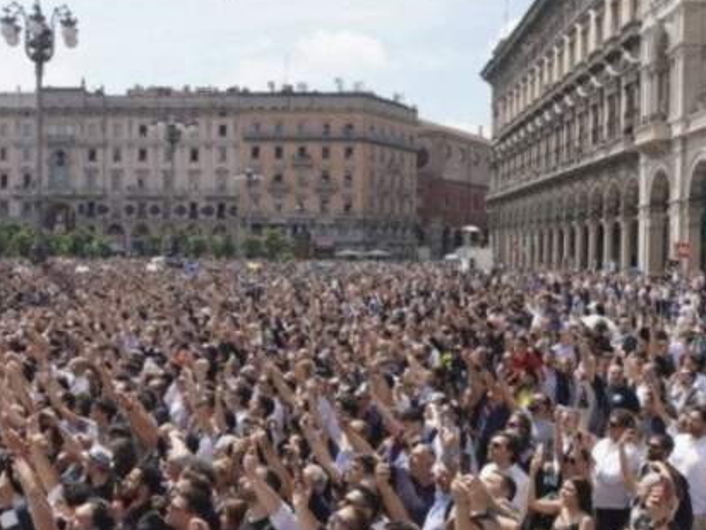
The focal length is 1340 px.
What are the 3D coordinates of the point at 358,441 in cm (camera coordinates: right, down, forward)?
(5, 140, 1062)

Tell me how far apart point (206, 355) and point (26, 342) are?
12.9 feet

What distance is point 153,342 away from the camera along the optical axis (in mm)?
21694

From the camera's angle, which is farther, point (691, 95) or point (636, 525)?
point (691, 95)

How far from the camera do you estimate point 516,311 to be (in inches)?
1270

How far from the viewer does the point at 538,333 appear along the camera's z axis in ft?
75.7

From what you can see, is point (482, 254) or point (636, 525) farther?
point (482, 254)

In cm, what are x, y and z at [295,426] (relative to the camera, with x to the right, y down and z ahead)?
(-55, 153, 1273)

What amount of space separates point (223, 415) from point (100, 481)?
10.1 feet

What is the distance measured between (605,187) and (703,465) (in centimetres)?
5155

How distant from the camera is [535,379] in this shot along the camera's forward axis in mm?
16797

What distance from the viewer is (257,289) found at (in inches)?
1772

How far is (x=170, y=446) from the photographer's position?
437 inches

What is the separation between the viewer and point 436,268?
76125mm

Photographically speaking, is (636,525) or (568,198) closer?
(636,525)

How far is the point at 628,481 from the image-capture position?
10.2 metres

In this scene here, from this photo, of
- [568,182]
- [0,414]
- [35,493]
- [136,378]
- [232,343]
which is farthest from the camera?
[568,182]

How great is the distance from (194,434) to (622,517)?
4001mm

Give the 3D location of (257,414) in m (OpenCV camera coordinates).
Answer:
(-0.90, 1.41, 12.61)

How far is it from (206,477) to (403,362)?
10568 millimetres

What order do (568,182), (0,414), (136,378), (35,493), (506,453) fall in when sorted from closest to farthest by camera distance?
(35,493)
(506,453)
(0,414)
(136,378)
(568,182)

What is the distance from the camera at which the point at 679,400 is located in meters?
14.7

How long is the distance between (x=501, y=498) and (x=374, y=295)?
3238 cm
